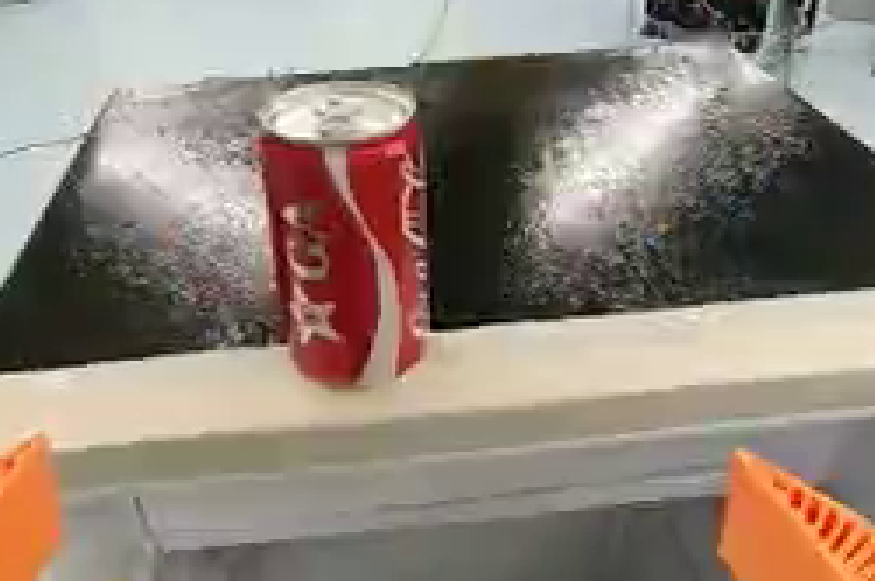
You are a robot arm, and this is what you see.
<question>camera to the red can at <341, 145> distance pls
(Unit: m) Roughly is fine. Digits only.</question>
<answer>0.27</answer>
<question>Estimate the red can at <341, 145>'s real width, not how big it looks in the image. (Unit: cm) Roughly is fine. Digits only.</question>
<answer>5</answer>
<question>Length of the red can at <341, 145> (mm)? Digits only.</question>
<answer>110</answer>
